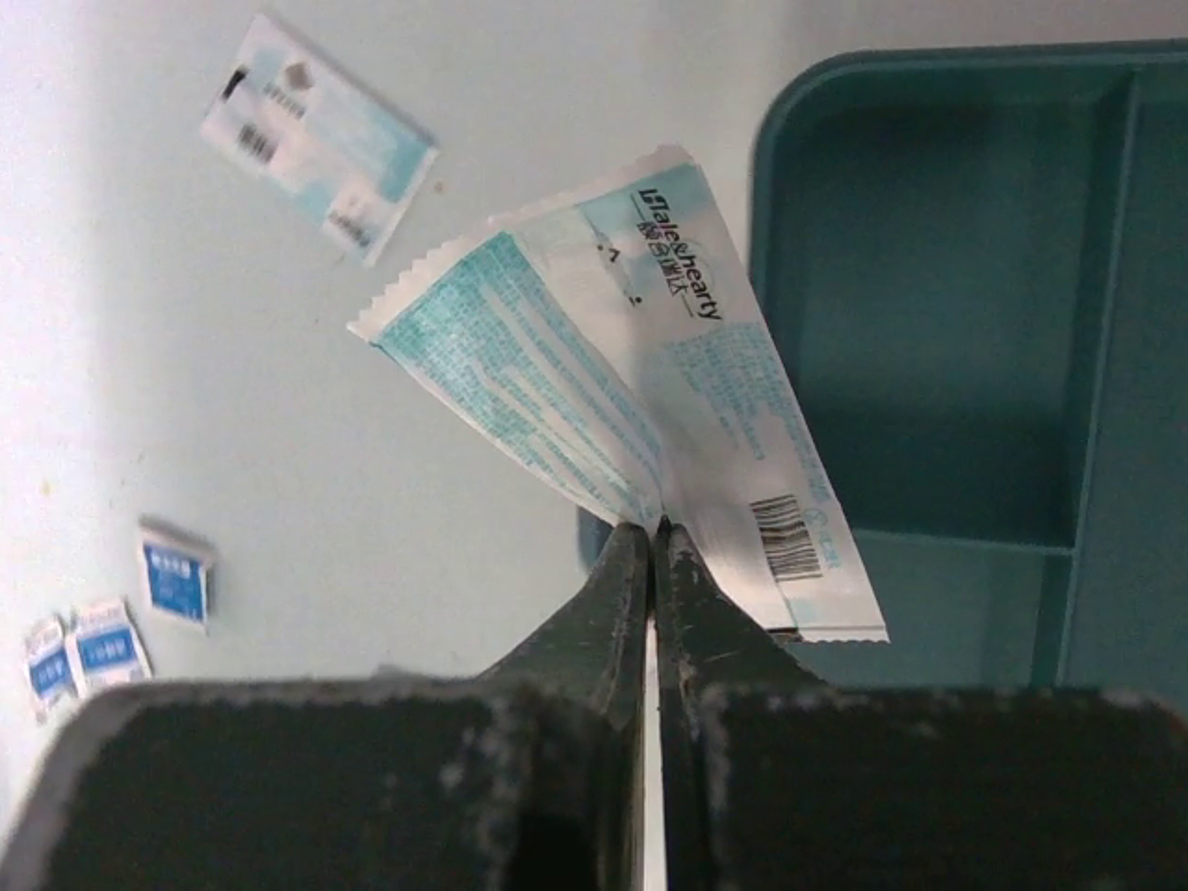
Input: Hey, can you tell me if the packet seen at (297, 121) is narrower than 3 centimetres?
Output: no
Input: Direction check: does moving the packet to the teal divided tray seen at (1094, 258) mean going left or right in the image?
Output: right
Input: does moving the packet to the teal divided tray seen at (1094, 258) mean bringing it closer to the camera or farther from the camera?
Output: closer
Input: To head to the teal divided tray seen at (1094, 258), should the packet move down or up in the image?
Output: down
